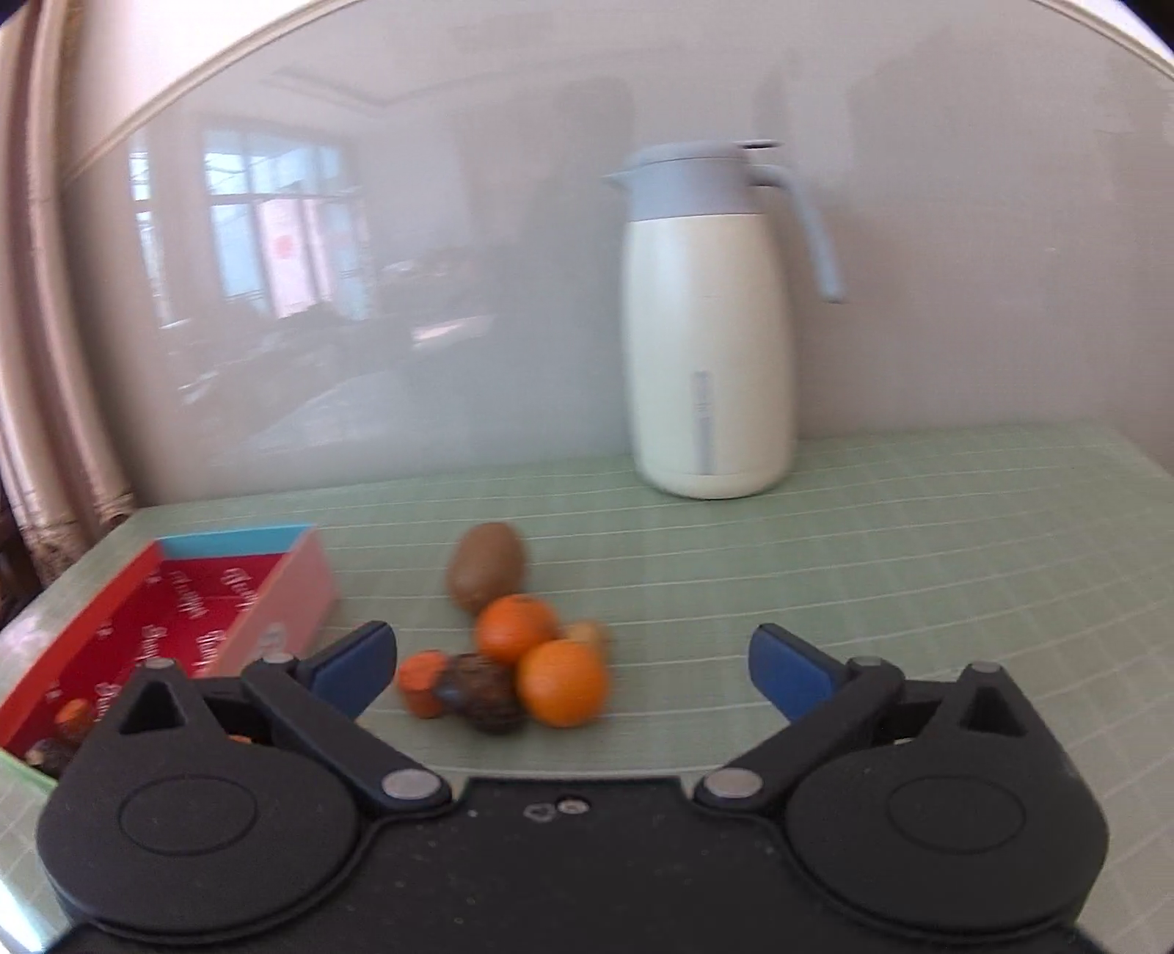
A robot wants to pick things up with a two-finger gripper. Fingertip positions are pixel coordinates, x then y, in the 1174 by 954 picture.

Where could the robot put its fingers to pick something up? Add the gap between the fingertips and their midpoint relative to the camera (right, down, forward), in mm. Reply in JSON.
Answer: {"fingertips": [[438, 759], [455, 649]], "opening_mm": 73, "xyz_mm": [-61, 95, 243]}

